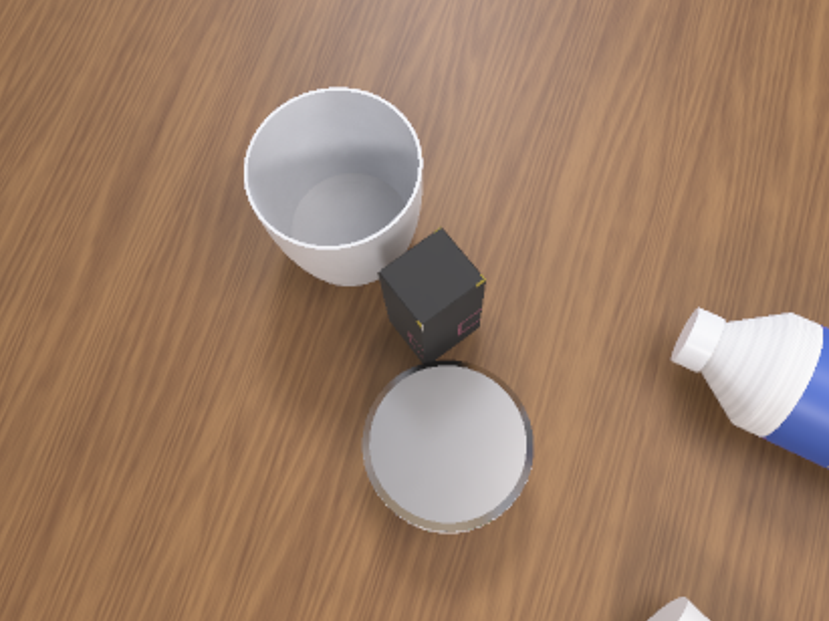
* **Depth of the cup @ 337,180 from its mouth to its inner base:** 74 mm
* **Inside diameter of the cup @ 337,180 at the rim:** 85 mm
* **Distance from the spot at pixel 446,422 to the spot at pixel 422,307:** 65 mm
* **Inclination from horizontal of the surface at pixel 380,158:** 81°
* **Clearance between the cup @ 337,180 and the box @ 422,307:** 14 mm
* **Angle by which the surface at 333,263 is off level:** 87°
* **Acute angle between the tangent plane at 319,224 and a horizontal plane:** 0°
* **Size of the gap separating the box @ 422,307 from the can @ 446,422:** 4 mm
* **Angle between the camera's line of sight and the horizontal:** 72°
